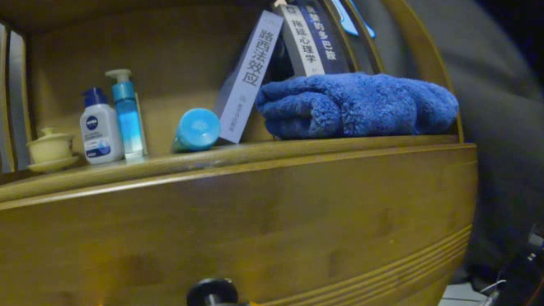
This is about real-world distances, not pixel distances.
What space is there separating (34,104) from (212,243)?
49.5 cm

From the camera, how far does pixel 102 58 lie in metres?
0.417

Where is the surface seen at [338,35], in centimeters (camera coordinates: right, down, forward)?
(11.9, -21.0, 37.4)

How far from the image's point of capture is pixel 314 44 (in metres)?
0.376

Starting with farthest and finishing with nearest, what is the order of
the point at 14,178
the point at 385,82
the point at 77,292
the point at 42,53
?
the point at 42,53
the point at 14,178
the point at 385,82
the point at 77,292

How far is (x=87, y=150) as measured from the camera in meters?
0.332

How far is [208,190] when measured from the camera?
13.1cm

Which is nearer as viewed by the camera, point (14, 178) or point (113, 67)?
point (14, 178)

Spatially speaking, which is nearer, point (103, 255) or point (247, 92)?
point (103, 255)

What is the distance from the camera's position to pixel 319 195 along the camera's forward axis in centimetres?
15.4

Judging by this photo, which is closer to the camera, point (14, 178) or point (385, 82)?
point (385, 82)

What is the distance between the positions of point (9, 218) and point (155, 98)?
1.314ft

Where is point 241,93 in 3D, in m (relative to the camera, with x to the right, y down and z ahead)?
(-0.035, -0.087, 0.340)

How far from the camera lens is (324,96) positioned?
19.6 centimetres

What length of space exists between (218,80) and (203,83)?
0.031 metres

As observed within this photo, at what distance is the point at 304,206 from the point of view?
0.493 ft

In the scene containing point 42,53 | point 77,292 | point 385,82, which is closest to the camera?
point 77,292

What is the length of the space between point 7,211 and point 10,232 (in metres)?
0.014

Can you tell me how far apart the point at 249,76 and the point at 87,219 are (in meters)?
0.290

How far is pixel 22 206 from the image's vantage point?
9.2 centimetres

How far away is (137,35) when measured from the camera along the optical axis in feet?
1.459

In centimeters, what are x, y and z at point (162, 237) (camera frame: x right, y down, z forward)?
(-5.4, 4.9, 12.1)

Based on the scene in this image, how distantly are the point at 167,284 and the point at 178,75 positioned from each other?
0.445m
